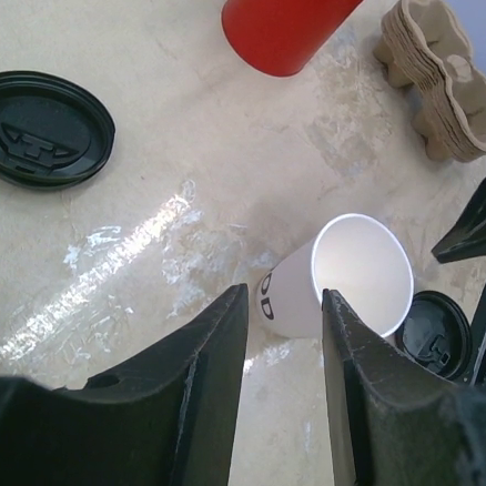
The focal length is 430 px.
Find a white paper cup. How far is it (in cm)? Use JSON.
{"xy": [356, 257], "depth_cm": 34.7}
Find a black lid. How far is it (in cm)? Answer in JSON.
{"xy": [36, 128], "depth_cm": 30.7}
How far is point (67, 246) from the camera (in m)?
0.303
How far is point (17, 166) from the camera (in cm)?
28.8
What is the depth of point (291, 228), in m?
0.412
